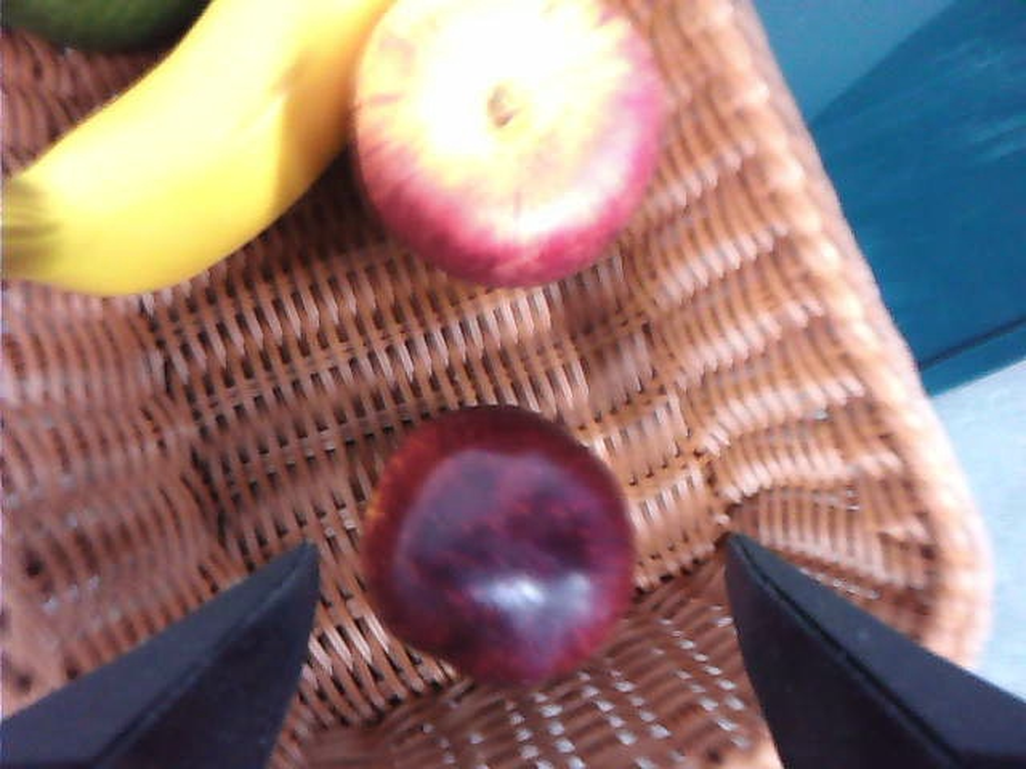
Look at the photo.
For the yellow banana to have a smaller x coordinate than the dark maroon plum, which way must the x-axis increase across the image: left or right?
right
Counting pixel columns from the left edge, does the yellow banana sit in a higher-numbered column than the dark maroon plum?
no
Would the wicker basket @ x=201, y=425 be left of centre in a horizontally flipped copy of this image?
no
